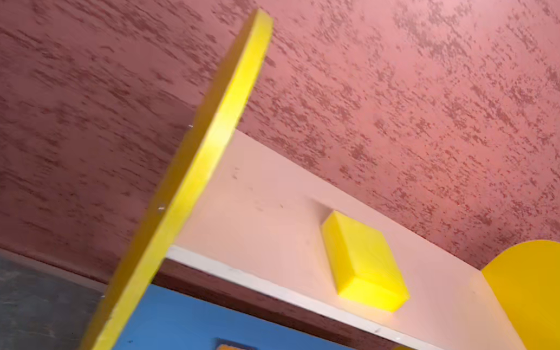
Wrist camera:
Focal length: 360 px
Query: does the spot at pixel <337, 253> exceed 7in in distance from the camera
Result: Yes.
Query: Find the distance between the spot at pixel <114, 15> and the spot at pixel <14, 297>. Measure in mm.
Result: About 413mm.
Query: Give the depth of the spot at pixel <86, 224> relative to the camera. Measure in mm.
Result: About 647mm.
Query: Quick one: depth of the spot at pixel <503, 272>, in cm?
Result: About 52.7cm.
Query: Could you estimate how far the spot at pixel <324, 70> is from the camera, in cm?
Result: About 50.4cm.
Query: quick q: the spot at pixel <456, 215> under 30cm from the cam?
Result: No.
